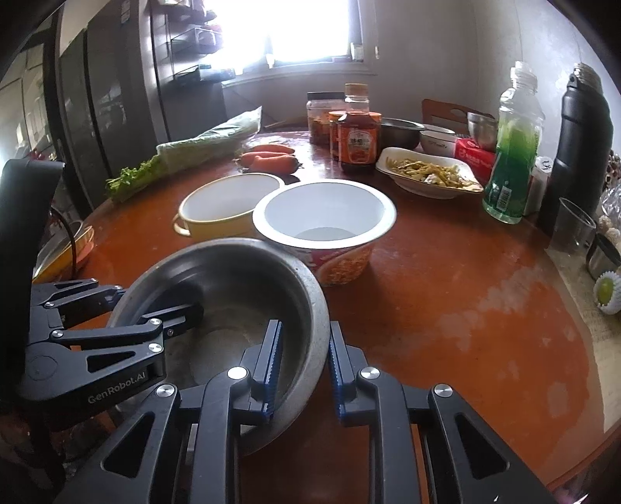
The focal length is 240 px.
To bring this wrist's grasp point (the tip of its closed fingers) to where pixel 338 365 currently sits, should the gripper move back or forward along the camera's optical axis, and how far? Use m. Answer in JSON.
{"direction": "back", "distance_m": 0.043}

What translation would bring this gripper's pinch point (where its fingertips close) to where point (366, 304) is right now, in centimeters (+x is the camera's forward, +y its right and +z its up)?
(4.7, 4.5, 0.7)

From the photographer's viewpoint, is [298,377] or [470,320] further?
[470,320]

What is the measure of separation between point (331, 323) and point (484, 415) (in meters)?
0.12

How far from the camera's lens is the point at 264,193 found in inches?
10.34

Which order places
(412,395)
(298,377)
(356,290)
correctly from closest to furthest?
(412,395) < (298,377) < (356,290)

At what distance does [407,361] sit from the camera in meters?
0.14

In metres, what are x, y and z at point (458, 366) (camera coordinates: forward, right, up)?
(0.127, 0.103, -0.069)

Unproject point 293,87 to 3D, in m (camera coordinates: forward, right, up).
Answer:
(1.113, -0.075, 1.033)

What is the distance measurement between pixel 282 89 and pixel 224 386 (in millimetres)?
1512

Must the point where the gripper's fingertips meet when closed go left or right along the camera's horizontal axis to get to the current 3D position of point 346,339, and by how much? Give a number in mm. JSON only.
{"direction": "right", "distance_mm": 26}

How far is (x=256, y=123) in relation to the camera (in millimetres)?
547

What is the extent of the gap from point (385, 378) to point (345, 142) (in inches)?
13.87

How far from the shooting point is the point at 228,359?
143 mm

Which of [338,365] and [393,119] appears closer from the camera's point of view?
[338,365]

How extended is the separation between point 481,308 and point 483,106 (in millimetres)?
1402

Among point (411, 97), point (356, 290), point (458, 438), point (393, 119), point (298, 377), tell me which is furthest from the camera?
point (411, 97)

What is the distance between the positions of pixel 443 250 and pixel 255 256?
0.18 metres

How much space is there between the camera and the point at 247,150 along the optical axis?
0.56 m

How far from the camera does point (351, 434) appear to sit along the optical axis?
10.8cm

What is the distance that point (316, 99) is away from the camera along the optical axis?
0.48 m

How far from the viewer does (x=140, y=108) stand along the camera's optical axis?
0.67 m

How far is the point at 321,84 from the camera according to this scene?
1.08 meters

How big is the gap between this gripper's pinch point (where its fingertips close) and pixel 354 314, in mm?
53

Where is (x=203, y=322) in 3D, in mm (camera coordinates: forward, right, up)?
(159, -75, -42)

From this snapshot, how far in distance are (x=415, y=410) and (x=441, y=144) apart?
1.607 ft
